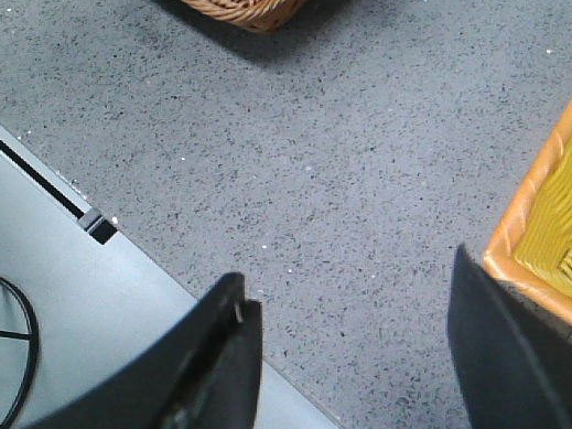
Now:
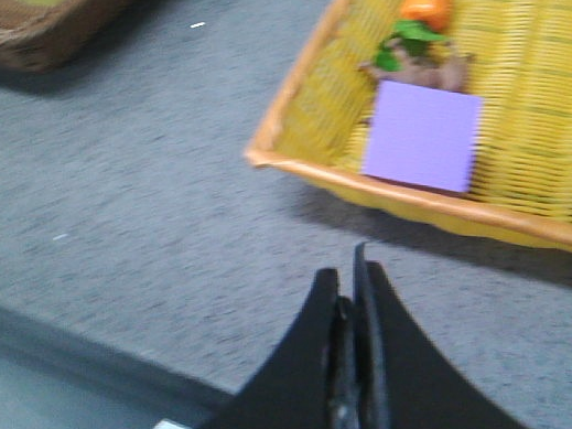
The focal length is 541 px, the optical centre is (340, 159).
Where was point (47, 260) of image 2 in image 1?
[251, 272]
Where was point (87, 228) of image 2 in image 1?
[291, 244]
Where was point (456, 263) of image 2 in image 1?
out of view
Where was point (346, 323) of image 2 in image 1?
on the gripper
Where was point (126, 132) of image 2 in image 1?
[336, 133]
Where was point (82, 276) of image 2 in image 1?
[282, 301]
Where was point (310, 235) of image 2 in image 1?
hidden
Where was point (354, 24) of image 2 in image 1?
out of view
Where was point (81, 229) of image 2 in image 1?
[284, 244]
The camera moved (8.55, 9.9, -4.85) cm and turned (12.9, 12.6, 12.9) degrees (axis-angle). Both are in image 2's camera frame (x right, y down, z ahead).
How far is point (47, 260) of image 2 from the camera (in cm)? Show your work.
Same point in image 1: (251, 272)
Lens distortion: small
With the camera's turn undone = (251, 272) rotated by (-12.9, -12.6, -12.9) degrees = (157, 454)
Parallax in y = 454 - 260 = 194 px
Pixels from centre = 454 - 159 = 295 px
Depth = (focal length * move down - pixels from centre * move ahead) / parallax = (541 * 9.9 - 295 * (-4.85)) / 194 = (5355.9 - (-1430.75)) / 194 = 6786.65 / 194 = 35.0 cm
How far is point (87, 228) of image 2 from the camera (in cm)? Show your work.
Same point in image 1: (291, 244)
Lens distortion: small
With the camera's turn undone = (291, 244) rotated by (-12.9, -12.6, -12.9) degrees = (197, 406)
Parallax in y = 406 - 228 = 178 px
Pixels from centre = 406 - 159 = 247 px
Depth = (focal length * move down - pixels from centre * move ahead) / parallax = (541 * 9.9 - 247 * (-4.85)) / 178 = (5355.9 - (-1197.95)) / 178 = 6553.85 / 178 = 36.8 cm
